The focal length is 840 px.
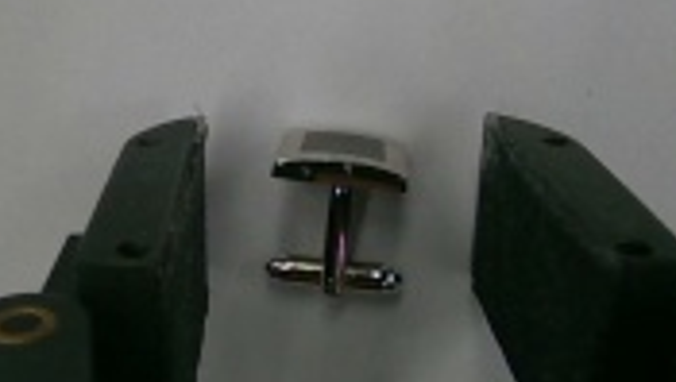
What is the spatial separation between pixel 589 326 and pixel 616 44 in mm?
55

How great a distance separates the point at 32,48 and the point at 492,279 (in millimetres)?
71

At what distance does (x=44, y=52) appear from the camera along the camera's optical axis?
0.12m

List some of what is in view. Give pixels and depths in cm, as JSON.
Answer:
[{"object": "small silver cufflink", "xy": [345, 156], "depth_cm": 10.9}]

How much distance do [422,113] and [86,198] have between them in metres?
0.05

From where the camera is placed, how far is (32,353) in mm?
64

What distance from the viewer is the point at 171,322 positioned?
7.4 centimetres

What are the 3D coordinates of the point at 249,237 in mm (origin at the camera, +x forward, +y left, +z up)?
(117, 13, -6)

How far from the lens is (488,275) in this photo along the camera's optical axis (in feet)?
0.33

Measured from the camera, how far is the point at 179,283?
80 mm

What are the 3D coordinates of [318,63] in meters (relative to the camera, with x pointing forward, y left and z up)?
(0.117, 0.003, 0.018)

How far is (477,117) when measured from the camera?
117 millimetres

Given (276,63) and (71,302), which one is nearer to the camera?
(71,302)

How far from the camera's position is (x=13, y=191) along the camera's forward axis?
11.7 centimetres

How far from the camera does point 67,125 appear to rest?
117mm

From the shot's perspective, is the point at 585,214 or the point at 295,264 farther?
the point at 295,264
